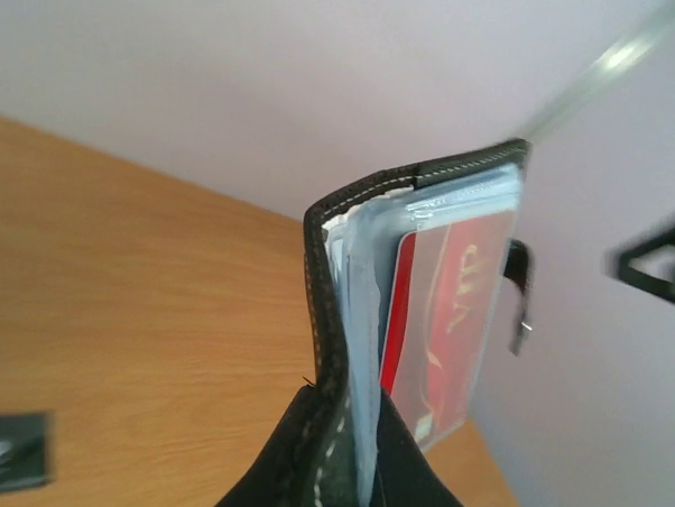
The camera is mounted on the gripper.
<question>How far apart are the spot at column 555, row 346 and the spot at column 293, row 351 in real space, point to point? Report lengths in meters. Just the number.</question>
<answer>0.496</answer>
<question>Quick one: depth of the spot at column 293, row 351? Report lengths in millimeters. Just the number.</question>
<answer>563</answer>
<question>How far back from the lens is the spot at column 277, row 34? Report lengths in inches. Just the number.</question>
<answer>21.0</answer>
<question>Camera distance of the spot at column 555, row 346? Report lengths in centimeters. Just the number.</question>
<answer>77.7</answer>
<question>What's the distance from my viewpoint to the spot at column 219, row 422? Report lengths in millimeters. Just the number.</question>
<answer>420</answer>
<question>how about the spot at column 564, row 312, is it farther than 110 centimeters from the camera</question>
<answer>no</answer>
